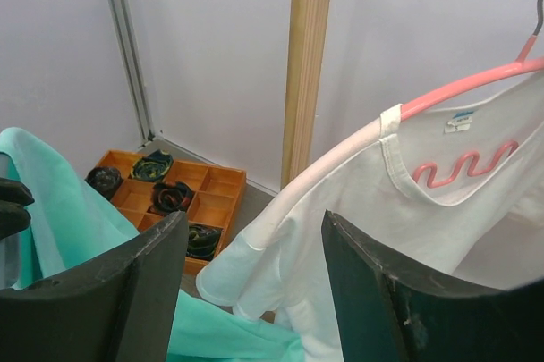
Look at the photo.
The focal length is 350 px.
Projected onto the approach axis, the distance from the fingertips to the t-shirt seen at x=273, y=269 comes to 5.9 centimeters.
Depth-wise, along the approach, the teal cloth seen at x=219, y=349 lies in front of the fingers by 2.5 centimeters.
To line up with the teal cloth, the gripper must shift left.
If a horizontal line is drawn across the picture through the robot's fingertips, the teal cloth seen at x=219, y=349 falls below it.
